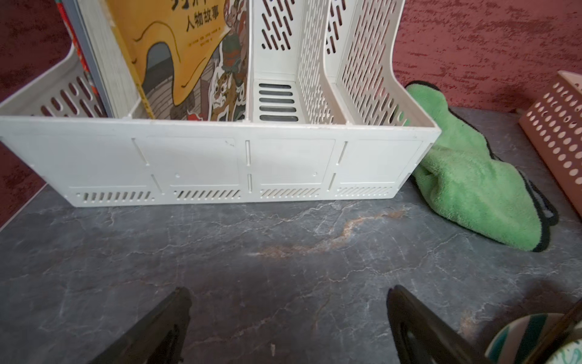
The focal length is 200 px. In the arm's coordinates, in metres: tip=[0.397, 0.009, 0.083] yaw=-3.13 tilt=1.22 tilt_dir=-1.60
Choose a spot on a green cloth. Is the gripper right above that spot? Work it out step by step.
Green cloth: at (476, 190)
Where the gripper would land: (278, 327)
Offset right in the image ≈ 0.206 m
Offset up in the image ≈ 0.111 m
Image right, in the arm's axes = (cos(yaw), sin(yaw)) = (cos(-3.13), sin(-3.13)) = (-1.000, -0.012)
Image up, in the arm's axes = (-sin(yaw), cos(yaw)) = (0.012, -1.000)
Move = offset right * image right + offset up * image up = 0.206 * (-1.000, -0.012) + 0.111 * (0.012, -1.000) = (-0.205, -0.113) m
Target = tip + move = (0.397, 0.009) + (-0.205, -0.113) = (0.192, -0.104) m
Distance to move = sqrt((-0.205)^2 + (-0.113)^2) = 0.234 m
Lined up (within 0.02 m)? 0.234 >= 0.02, so no
